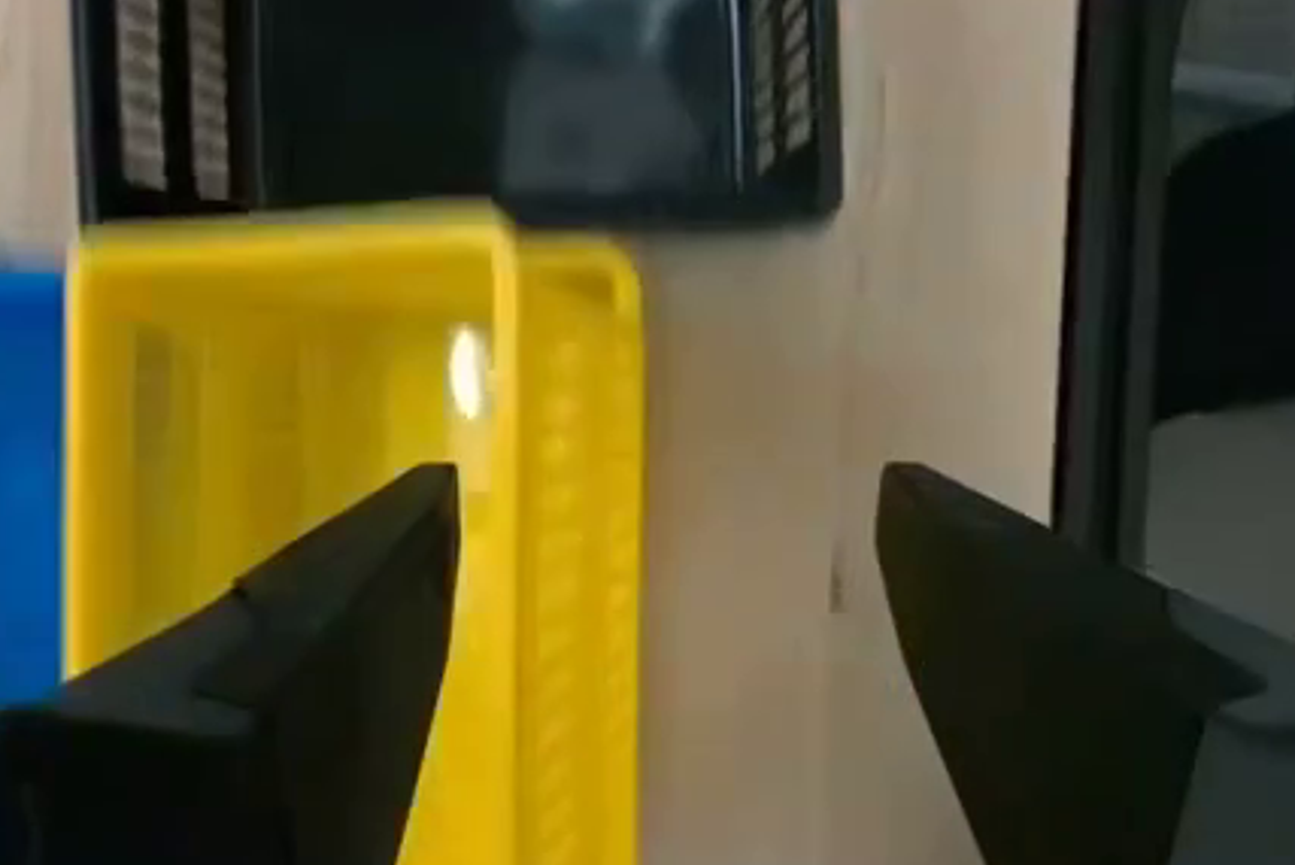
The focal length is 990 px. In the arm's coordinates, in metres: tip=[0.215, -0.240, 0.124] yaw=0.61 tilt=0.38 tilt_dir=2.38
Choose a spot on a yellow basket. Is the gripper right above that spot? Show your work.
Yellow basket: pixel (319, 487)
Spot straight below the gripper: (680, 426)
Error right in the picture ≈ -0.091 m
Error up in the picture ≈ -0.015 m
Picture right, in the arm's axes = (cos(yaw), sin(yaw)) = (cos(0.61), sin(0.61)) = (0.820, 0.573)
Picture up, in the arm's axes = (-sin(yaw), cos(yaw)) = (-0.573, 0.820)
Move = error right * picture right + error up * picture up = -0.091 * (0.820, 0.573) + (-0.015) * (-0.573, 0.820) = (-0.066, -0.064) m
Goal = tip + move = (0.215, -0.240) + (-0.066, -0.064) = (0.149, -0.304) m
Length of the move = sqrt((-0.066)^2 + (-0.064)^2) = 0.092 m
Lined up (within 0.02 m)? 0.092 >= 0.02, so no
